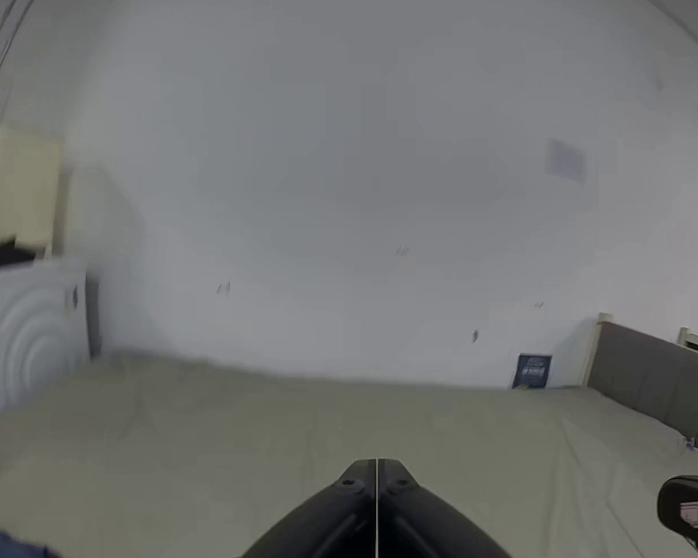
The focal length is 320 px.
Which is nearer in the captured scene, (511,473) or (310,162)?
(511,473)

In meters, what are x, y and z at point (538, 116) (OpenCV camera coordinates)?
(0.834, -0.778, 1.211)

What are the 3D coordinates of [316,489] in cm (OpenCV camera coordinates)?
(-7.7, 43.3, 57.4)

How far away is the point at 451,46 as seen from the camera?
120.2 cm

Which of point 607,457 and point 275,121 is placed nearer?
point 607,457

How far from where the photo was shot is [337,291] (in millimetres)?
1183

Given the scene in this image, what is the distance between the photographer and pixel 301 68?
1.188 metres

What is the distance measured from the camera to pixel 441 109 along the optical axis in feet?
3.942

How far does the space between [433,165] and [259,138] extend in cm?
67.9

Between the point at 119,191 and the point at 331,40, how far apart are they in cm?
110.0

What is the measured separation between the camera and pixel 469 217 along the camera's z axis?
120.0 cm

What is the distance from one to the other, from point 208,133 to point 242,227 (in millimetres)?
436

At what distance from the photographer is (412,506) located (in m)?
0.067

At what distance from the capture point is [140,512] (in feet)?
1.363

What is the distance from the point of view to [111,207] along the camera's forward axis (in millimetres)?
1164

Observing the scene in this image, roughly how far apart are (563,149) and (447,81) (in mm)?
612

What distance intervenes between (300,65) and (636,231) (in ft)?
5.836

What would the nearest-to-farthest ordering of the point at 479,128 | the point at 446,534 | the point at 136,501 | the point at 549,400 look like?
the point at 446,534 < the point at 136,501 < the point at 549,400 < the point at 479,128

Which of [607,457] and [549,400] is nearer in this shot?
[607,457]

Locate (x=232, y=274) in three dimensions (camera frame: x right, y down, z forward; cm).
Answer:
(-43.8, -2.4, 117.4)

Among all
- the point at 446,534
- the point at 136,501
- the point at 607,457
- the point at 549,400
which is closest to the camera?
the point at 446,534

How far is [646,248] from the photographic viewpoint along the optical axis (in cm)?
122.3

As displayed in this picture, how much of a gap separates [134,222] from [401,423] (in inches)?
50.44
